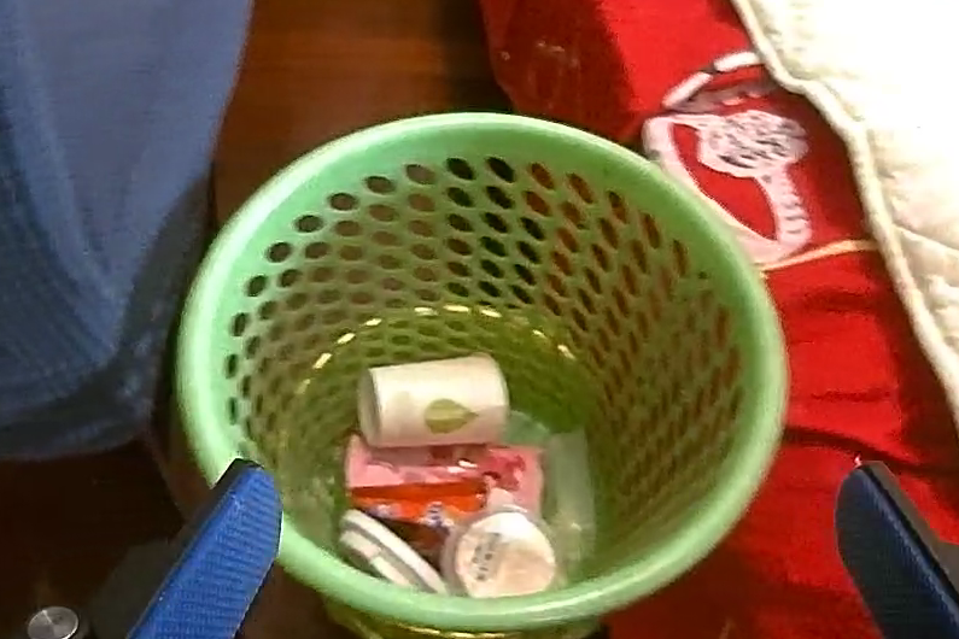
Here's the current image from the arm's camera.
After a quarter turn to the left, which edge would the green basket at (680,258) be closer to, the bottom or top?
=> top
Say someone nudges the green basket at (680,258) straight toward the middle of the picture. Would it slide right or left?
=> left
